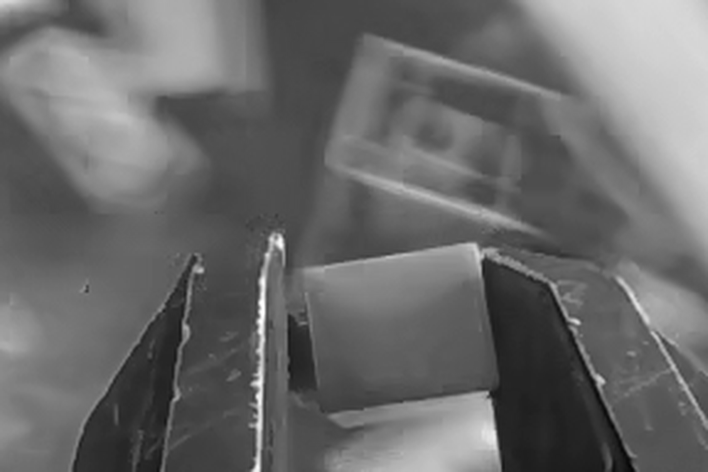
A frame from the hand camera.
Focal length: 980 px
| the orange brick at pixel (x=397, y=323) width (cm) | 1.9 |
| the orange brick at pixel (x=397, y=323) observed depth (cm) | 10.5 |
